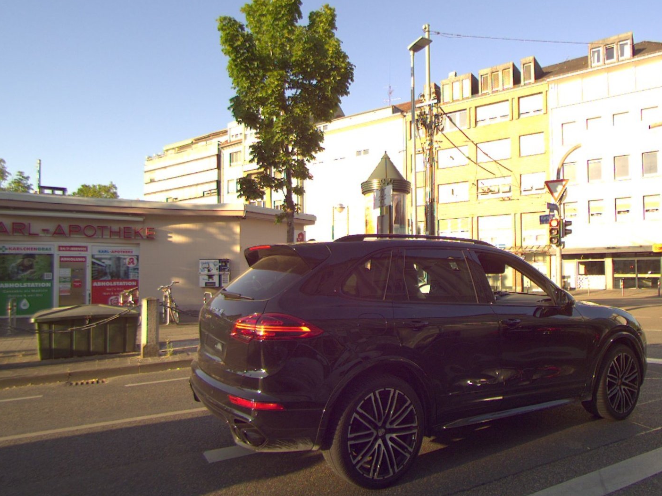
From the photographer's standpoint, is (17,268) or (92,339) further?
(17,268)

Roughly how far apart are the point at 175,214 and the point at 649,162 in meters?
37.8

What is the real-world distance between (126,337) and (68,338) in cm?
91

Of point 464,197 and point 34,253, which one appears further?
point 464,197

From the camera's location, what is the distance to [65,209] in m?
16.8

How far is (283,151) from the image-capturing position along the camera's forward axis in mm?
11056

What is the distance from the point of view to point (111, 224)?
1755cm

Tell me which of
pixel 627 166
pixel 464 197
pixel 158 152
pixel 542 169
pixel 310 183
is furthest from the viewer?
pixel 158 152

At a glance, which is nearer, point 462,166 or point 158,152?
point 462,166

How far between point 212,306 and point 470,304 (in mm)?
2039

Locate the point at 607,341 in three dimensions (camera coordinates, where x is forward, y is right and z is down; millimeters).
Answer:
(4456, 2761, 899)

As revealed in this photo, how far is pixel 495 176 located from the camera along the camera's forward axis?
39550 mm

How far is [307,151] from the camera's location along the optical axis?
10.6m

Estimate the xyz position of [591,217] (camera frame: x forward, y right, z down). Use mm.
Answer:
(34646, 20133, -2260)

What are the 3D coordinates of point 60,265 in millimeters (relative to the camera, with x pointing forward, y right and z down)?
(16835, -9410, 592)

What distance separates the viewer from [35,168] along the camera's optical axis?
130ft

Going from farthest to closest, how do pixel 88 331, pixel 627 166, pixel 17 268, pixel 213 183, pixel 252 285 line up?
pixel 213 183 > pixel 627 166 > pixel 17 268 > pixel 88 331 > pixel 252 285

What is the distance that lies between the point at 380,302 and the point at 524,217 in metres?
38.0

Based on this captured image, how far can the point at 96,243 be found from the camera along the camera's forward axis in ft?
57.0

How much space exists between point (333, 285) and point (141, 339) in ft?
21.1

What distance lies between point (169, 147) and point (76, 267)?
2174 inches

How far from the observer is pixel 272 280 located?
3361 mm

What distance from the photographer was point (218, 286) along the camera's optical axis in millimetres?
3479
